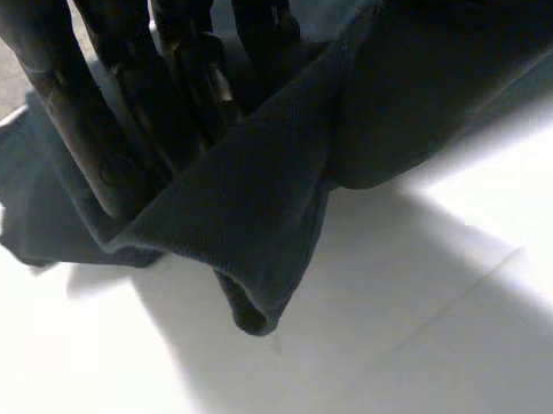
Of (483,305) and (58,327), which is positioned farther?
(58,327)

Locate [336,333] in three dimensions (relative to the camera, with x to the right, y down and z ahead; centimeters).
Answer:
(3.4, 7.2, 25.9)

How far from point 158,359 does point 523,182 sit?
0.830 ft

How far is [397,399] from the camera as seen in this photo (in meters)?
0.230

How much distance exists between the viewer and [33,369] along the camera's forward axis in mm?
292

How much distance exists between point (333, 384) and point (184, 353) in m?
0.093

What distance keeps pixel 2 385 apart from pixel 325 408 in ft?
0.717

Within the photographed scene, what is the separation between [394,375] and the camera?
0.237 metres

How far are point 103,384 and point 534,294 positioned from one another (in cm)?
25.5

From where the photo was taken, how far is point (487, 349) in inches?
9.25

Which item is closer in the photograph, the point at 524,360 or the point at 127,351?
the point at 524,360

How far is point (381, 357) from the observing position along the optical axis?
0.801 feet

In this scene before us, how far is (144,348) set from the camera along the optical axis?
0.282 m

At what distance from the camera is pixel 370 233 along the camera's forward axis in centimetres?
29.3

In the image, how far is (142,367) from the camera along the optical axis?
0.900 ft

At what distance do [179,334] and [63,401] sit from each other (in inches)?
3.31

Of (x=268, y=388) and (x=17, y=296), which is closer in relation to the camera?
(x=268, y=388)

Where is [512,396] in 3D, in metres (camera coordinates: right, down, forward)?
(0.112, 0.090, 0.220)

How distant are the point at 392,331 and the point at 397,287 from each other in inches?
1.06

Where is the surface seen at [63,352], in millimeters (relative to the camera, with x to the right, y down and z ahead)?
(-145, 99, 294)

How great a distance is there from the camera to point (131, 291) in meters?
0.312
